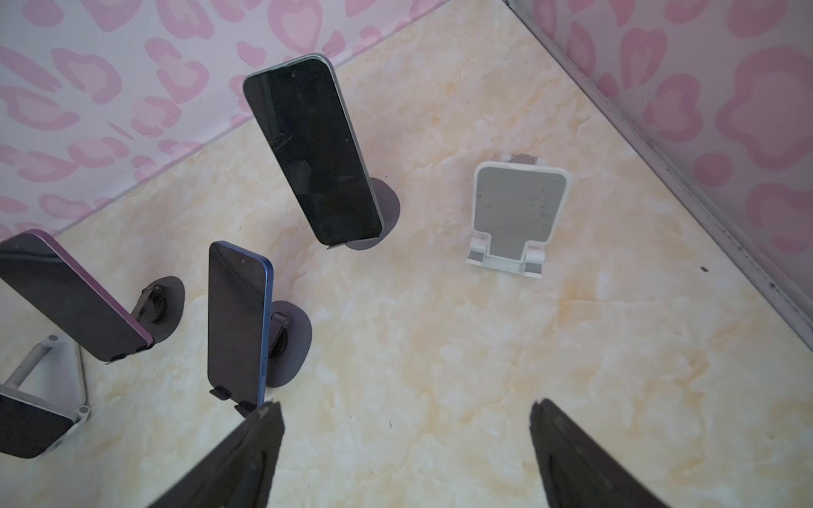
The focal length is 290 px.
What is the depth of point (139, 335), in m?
0.315
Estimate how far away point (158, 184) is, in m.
0.455
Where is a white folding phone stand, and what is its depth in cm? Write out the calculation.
Pixel: (521, 189)
Edge pixels: (473, 203), (557, 222)
Apparent span = √((557 − 473)² + (222 − 203)²) = 86 px
Real span ≈ 6.5 cm
Distance from the camera = focal length × real span / apparent span = 290 × 6.5 / 86 = 21.9 cm
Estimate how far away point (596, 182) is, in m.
0.278
